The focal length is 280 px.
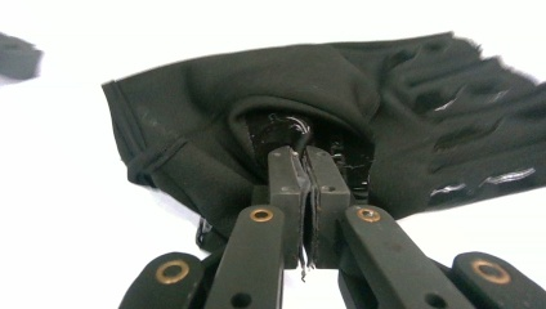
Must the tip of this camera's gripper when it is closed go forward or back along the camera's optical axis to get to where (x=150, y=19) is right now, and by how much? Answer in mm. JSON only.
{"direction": "forward", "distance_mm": 53}

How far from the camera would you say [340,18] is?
0.173 metres

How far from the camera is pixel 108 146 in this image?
0.426ft

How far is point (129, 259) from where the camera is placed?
11.0 centimetres

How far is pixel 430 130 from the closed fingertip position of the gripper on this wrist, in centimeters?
6.7

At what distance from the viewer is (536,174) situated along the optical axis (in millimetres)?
116

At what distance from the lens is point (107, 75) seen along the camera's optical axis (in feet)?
0.481

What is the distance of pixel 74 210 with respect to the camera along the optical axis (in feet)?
0.383

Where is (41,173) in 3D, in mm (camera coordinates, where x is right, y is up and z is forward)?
(-102, -8, 123)

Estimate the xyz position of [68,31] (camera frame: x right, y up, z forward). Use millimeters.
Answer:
(-116, 70, 158)

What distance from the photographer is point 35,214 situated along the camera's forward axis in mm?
115

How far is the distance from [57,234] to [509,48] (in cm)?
26.0

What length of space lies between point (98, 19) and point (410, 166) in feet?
0.609

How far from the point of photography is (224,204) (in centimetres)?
9.4

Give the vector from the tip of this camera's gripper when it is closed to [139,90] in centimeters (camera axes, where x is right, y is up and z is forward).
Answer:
(-6.6, 3.4, 0.7)

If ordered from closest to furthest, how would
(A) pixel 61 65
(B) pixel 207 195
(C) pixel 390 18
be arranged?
(B) pixel 207 195, (A) pixel 61 65, (C) pixel 390 18

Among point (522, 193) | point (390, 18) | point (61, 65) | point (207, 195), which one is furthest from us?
point (390, 18)

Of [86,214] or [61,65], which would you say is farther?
[61,65]

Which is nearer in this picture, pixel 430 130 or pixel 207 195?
pixel 207 195

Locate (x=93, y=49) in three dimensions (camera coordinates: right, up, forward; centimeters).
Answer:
(-9.9, 5.8, 15.3)

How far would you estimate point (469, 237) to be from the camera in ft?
0.352

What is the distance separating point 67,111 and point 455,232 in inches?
7.10

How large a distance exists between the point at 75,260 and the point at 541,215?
18.8 centimetres

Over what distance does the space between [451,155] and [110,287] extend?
14.8 centimetres

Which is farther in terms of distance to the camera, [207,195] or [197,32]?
[197,32]

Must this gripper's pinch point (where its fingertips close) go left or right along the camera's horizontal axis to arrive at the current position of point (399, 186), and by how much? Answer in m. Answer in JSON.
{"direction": "right", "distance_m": 0.041}

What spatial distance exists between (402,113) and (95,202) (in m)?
0.145
